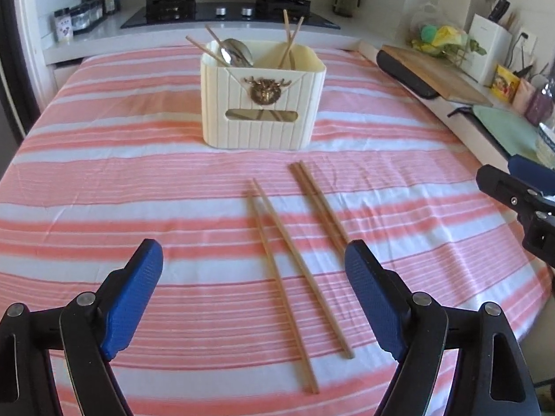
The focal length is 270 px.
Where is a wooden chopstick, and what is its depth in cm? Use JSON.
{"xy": [250, 197], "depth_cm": 32.5}
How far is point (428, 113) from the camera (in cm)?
54.7
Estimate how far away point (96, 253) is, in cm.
24.6
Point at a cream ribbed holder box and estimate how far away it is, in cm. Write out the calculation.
Pixel: (260, 105)
Endpoints: (201, 93), (320, 96)
Apparent size = sqrt((320 - 201)^2 + (96 - 93)^2) = 119 px
Physical size: about 15.5 cm
Depth = focal length * physical size / apparent size = 270 * 15.5 / 119 = 35.2 cm
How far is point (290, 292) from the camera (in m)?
0.239
